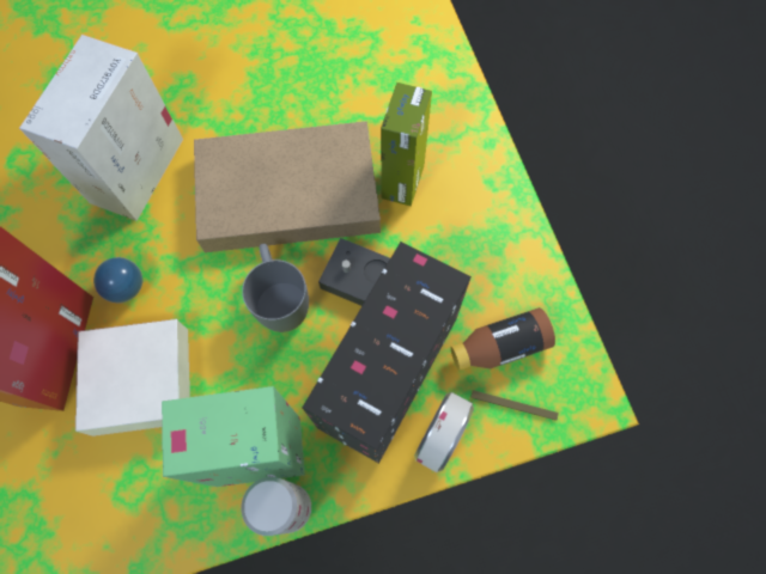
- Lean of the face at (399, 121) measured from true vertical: 90 deg
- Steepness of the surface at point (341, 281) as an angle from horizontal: 0 deg
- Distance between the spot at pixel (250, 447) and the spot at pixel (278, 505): 8 centimetres
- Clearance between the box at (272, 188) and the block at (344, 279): 1 centimetre
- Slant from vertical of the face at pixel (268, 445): 90 deg
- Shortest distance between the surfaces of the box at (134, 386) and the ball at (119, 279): 4 centimetres
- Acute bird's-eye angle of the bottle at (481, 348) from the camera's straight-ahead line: 72 deg
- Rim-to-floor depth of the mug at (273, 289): 7 centimetres
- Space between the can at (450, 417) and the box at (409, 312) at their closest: 3 centimetres
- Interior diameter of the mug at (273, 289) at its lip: 7 centimetres
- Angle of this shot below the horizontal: 70 deg
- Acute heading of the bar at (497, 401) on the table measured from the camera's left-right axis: 15 deg
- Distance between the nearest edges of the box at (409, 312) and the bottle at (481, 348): 1 centimetre
